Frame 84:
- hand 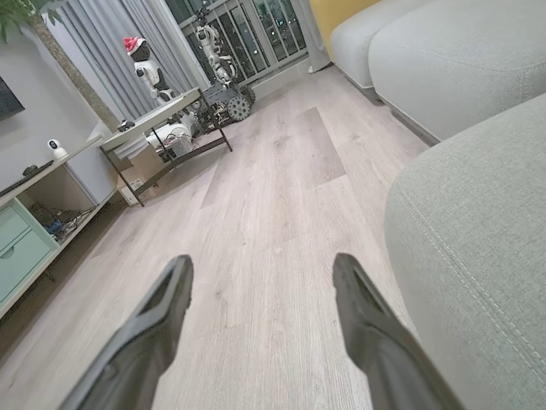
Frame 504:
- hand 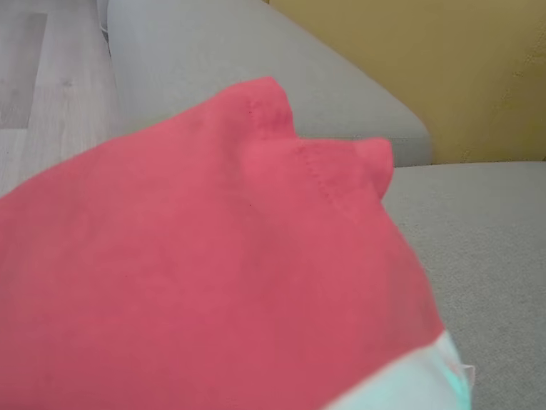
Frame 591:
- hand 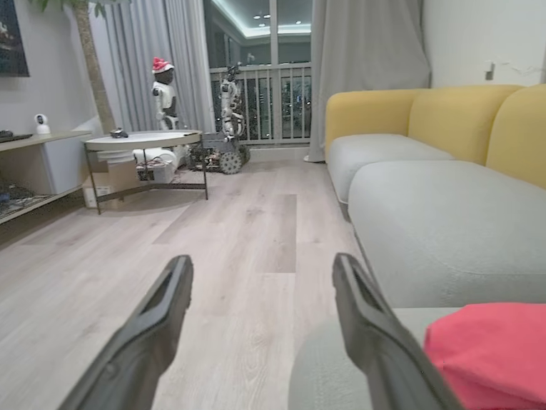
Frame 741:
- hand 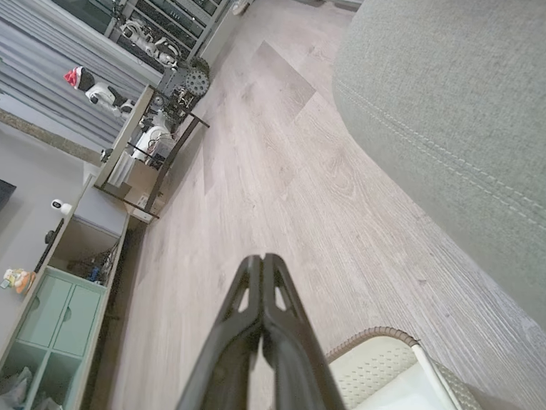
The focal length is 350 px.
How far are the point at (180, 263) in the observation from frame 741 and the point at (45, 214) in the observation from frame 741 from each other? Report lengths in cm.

146 cm

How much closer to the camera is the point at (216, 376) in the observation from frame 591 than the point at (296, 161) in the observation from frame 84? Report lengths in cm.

79 cm

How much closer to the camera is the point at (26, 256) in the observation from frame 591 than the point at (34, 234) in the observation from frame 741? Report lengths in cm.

60 cm

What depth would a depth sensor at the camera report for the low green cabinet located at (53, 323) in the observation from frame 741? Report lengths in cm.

162 cm

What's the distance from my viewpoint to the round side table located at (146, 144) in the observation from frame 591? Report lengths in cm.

216 cm

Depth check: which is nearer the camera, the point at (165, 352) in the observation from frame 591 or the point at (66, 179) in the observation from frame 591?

the point at (165, 352) in the observation from frame 591

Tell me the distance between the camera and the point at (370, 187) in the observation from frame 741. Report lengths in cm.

81 cm

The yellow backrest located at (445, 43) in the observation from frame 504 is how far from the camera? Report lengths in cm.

71 cm

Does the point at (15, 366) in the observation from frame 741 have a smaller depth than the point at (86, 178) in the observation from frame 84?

yes

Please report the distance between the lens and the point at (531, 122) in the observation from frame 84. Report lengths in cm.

42 cm

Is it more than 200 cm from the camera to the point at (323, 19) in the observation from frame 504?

no

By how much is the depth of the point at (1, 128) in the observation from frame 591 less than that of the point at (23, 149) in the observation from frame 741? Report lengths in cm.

64 cm

